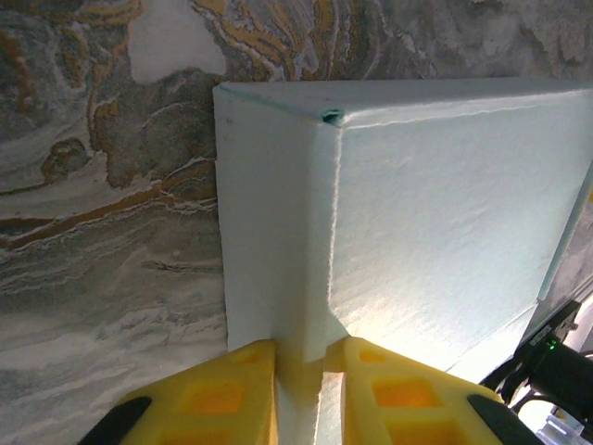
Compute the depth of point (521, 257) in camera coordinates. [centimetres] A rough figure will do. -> 15 centimetres
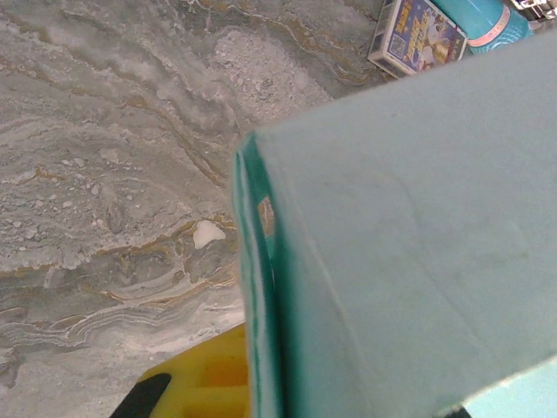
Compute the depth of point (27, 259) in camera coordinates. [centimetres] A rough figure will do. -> 18 centimetres
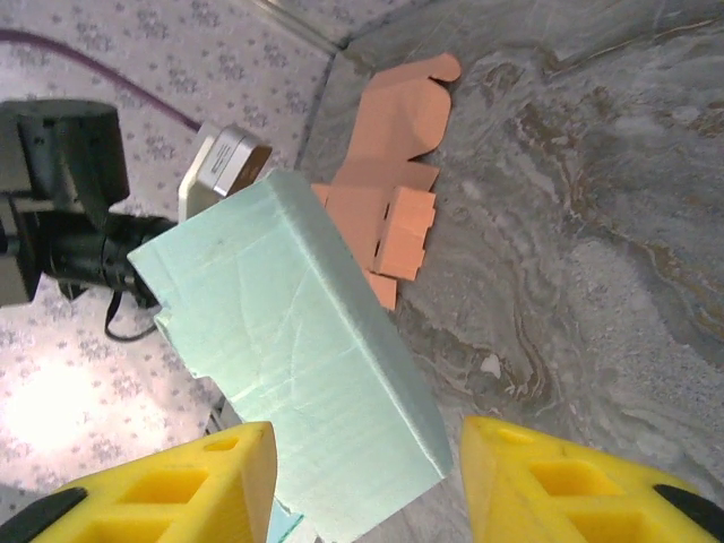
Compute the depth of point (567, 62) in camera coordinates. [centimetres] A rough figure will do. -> 40 centimetres
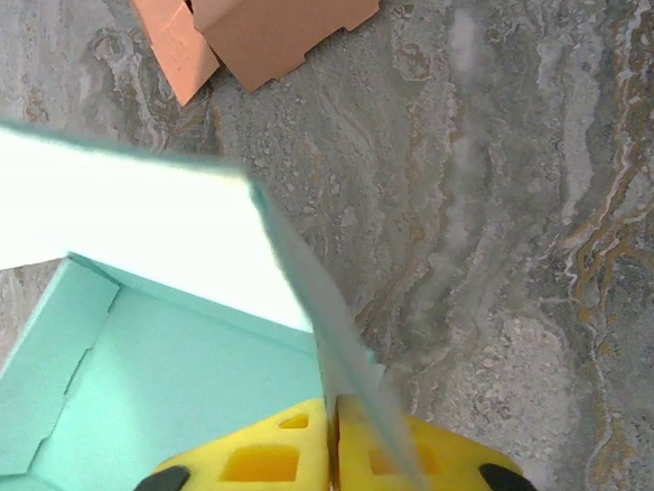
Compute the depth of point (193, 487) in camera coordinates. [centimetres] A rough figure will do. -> 6 centimetres
